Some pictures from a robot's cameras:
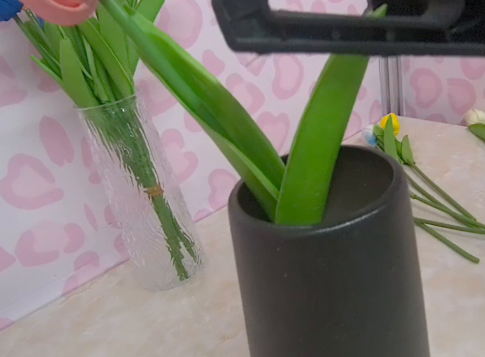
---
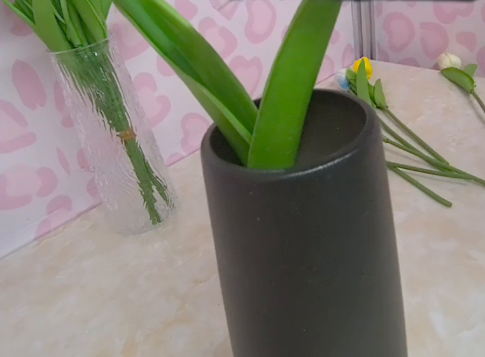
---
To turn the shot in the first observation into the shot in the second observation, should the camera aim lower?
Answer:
yes
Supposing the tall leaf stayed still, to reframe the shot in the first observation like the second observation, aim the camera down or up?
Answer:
down
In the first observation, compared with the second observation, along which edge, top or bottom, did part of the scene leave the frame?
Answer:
bottom
